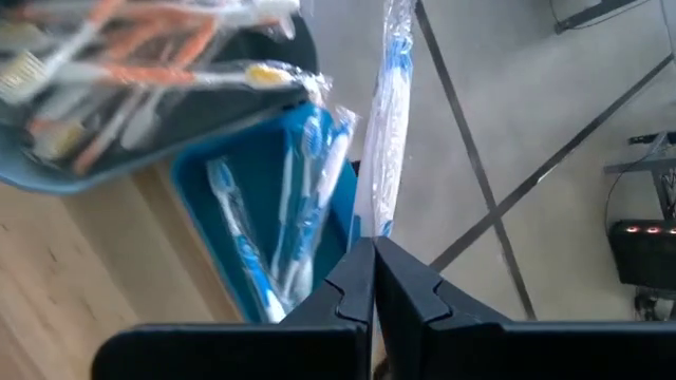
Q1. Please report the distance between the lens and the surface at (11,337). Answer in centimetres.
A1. 21.1 centimetres.

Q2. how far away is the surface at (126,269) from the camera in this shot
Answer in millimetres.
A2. 245 millimetres.

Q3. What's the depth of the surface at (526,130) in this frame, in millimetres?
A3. 2121 millimetres.

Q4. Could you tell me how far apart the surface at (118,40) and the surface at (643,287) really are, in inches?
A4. 144.5 inches.

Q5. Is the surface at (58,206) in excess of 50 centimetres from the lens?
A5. No.

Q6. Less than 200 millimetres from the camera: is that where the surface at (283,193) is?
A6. No.

